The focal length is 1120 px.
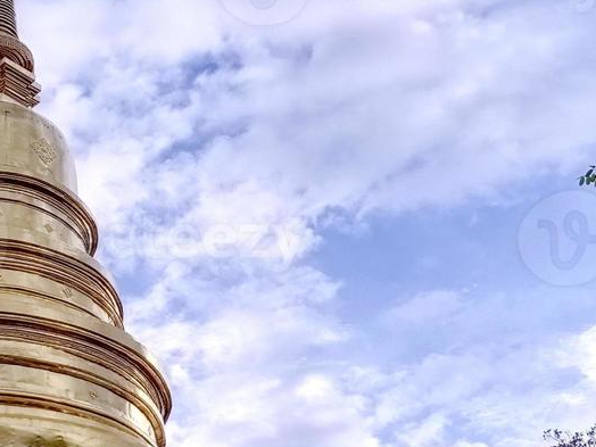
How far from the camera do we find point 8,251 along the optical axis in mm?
14700

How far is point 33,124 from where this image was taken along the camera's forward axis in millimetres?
17467

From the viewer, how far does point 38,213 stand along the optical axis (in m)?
15.9

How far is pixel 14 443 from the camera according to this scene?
11.3m

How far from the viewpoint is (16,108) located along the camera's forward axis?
58.1 ft

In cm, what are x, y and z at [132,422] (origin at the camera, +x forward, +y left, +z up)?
(1390, 209, -251)

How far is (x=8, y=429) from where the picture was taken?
37.4 ft

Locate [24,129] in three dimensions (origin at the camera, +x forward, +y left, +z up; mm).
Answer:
(17240, 4246, 1458)

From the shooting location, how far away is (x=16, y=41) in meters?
20.1

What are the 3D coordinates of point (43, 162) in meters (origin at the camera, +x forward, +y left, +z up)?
(16.93, 3.88, 0.93)

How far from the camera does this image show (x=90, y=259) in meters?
15.8

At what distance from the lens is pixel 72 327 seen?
545 inches
